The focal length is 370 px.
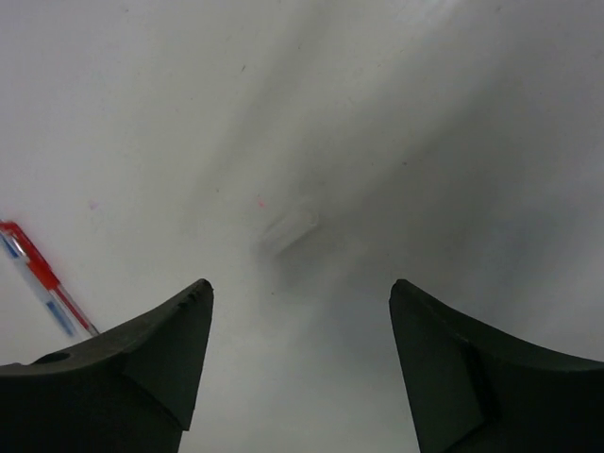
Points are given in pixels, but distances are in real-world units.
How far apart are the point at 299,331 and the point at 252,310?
0.104 feet

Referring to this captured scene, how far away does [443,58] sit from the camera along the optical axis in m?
0.12

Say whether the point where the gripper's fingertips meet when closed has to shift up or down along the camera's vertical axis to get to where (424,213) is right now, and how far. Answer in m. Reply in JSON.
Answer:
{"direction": "up", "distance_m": 0.029}

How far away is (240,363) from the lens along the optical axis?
0.26 m

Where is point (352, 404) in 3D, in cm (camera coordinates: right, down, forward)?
(2.8, 10.9, 22.9)

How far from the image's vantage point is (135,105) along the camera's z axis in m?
0.18

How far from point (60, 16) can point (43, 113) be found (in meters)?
0.07

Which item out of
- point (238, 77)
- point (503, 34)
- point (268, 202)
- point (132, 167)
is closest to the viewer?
point (503, 34)

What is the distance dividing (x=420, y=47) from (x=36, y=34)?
0.19 m

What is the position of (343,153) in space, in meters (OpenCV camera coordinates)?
(0.015, -0.030, 0.149)

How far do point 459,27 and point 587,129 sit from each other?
0.163 feet

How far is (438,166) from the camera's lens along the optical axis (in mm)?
136

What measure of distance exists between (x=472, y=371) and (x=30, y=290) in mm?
413

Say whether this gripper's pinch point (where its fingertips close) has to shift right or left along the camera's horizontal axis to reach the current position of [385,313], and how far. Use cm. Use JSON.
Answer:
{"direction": "right", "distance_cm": 4.0}

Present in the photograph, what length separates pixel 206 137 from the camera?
17.4cm

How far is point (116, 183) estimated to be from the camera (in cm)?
21.9

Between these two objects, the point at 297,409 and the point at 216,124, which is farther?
the point at 297,409

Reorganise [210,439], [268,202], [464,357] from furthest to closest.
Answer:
1. [210,439]
2. [268,202]
3. [464,357]

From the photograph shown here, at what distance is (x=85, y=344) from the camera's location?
8.0cm

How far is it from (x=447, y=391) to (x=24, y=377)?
0.09 metres

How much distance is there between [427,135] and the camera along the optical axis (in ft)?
0.43

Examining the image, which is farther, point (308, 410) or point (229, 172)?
point (308, 410)

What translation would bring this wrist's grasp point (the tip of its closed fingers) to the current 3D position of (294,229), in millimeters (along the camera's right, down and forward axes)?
(-4, -23, 30)

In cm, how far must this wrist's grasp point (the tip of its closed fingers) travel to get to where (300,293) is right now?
5.2

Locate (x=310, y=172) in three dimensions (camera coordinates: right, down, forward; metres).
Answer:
(0.001, -0.024, 0.160)

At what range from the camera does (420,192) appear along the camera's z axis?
0.14m
